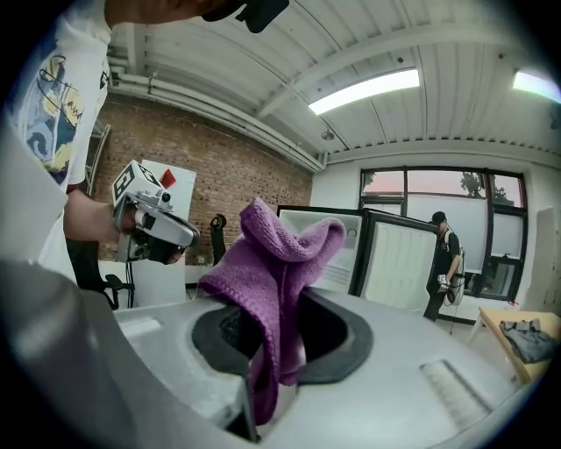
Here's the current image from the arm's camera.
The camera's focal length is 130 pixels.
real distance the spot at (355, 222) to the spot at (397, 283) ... 0.29 m
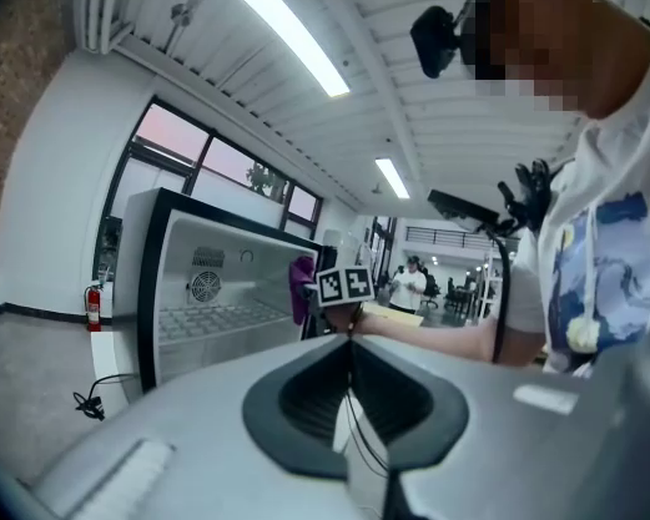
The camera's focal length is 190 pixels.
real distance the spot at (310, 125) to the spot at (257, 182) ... 1.18 m
